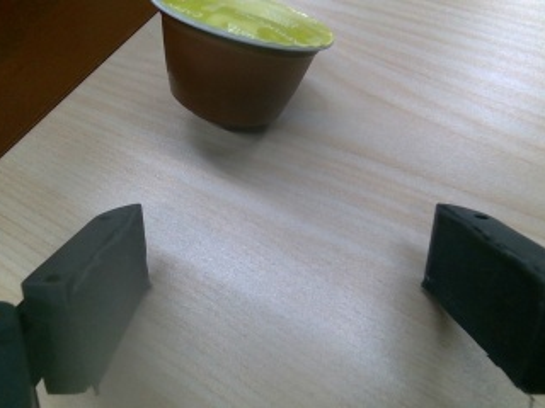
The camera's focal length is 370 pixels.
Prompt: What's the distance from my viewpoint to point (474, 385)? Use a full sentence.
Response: From where the picture was taken, point (474, 385) is about 3.7 inches away.

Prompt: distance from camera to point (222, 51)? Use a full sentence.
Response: The depth of point (222, 51) is 3.7 inches.

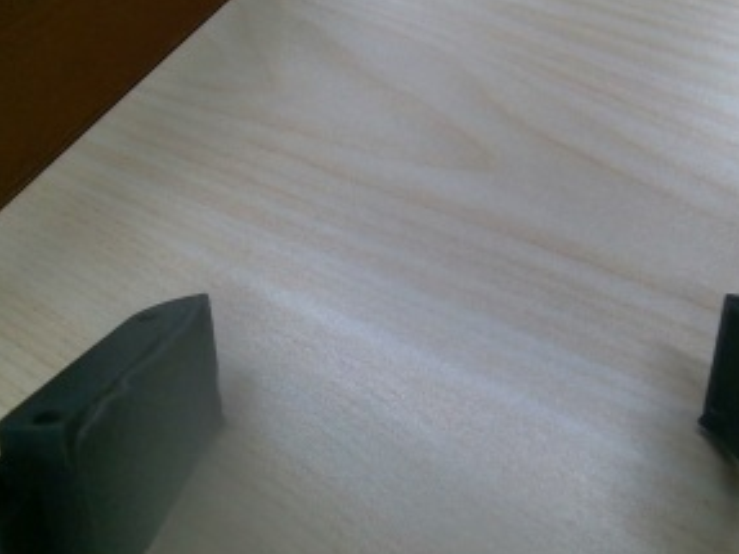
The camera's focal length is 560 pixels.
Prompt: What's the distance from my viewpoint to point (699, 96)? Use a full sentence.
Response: From where the picture was taken, point (699, 96) is about 5.1 inches away.

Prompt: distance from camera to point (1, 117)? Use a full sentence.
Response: The depth of point (1, 117) is 4.8 inches.

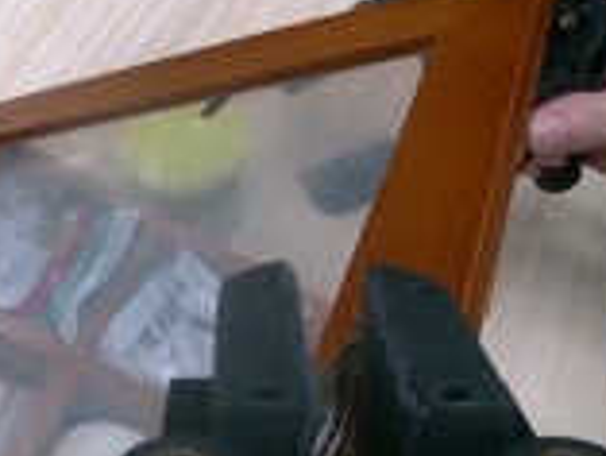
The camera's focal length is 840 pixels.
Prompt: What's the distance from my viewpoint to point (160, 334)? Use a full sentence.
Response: From where the picture was taken, point (160, 334) is about 7.5 inches away.

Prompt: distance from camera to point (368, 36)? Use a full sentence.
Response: The depth of point (368, 36) is 8.8 inches.

